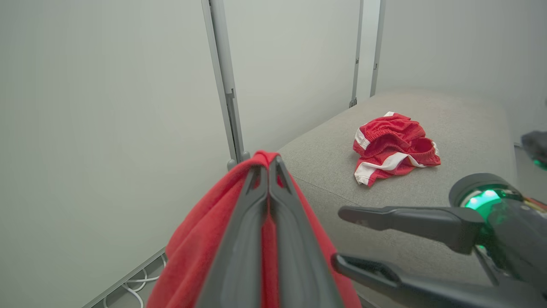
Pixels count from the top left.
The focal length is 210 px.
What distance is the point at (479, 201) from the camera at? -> ~13.2 centimeters
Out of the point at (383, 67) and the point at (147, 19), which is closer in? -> the point at (147, 19)
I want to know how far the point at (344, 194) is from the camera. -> ~43.7 centimeters
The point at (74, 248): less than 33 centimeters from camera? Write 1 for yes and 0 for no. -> 0
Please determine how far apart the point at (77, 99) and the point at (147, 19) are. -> ~24.5 centimeters
